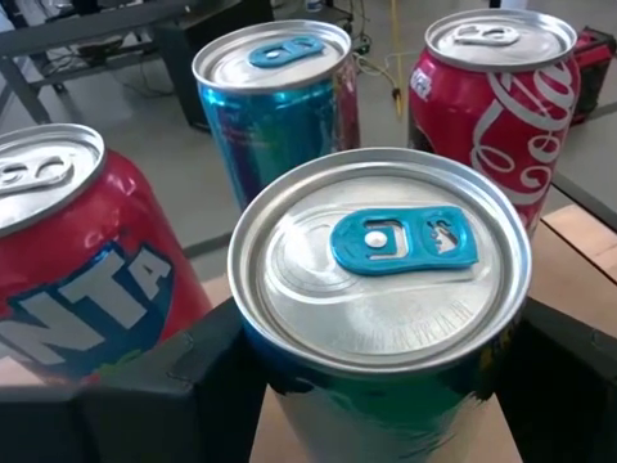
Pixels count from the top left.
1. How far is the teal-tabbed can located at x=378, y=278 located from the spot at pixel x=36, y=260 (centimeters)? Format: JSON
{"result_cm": 9.6}
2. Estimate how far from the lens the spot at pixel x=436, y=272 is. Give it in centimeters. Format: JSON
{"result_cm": 7.3}
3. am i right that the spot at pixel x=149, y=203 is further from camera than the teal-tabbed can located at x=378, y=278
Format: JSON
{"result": true}
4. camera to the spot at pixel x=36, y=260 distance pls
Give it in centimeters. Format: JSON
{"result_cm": 11.8}
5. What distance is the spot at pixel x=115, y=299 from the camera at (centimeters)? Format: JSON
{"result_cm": 13.2}
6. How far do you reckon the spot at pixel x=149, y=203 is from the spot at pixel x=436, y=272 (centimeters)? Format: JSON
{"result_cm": 10.1}
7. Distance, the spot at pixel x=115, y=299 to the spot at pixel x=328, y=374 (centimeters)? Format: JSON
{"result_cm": 8.9}
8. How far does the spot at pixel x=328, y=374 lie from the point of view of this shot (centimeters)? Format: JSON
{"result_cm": 6.8}
